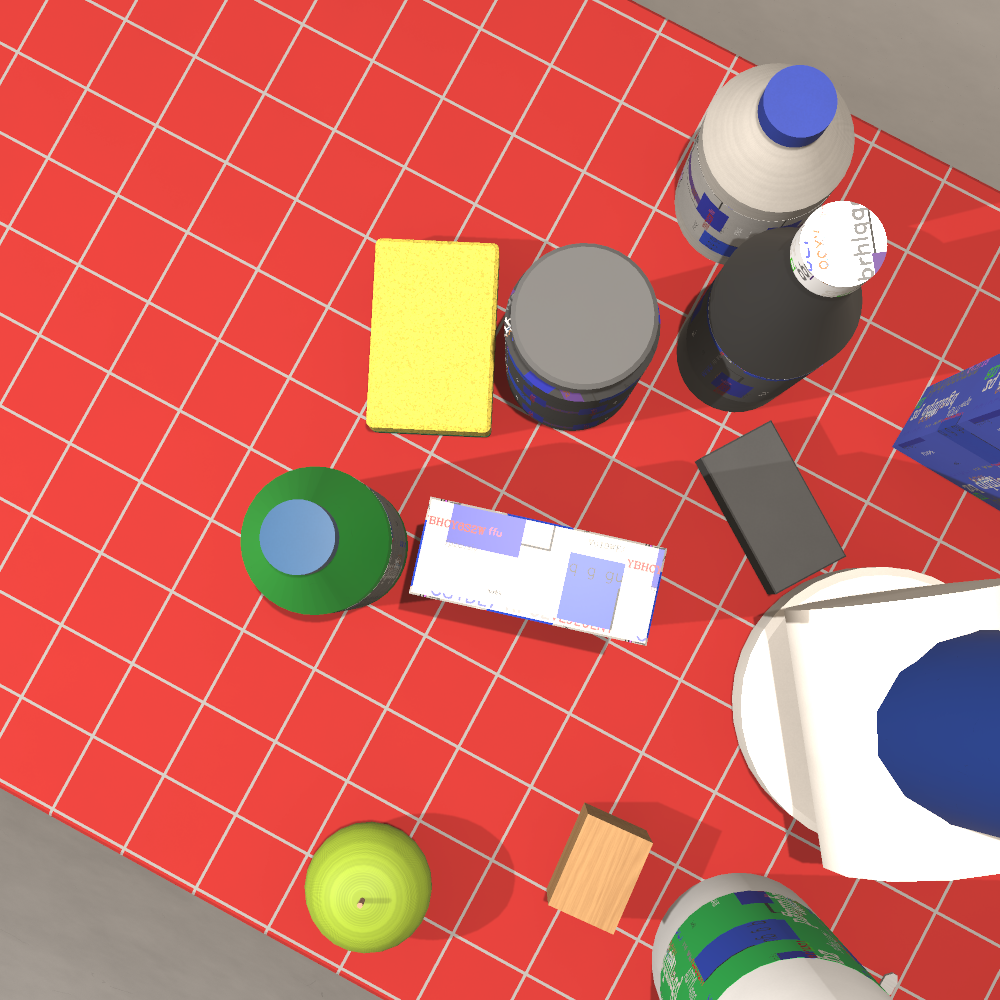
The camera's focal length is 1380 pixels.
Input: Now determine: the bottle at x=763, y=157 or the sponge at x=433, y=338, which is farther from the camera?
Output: The more distant is the sponge.
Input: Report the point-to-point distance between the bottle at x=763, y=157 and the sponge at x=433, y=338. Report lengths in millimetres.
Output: ~185mm
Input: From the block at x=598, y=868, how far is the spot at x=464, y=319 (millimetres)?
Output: Somewhere around 273mm.
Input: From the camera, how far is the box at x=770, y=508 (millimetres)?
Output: 675mm.
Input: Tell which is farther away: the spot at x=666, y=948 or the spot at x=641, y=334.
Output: The spot at x=666, y=948 is the farther one.
